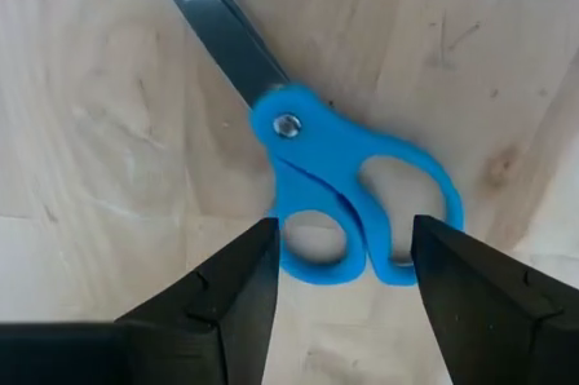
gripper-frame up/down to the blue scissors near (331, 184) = 1 centimeter up
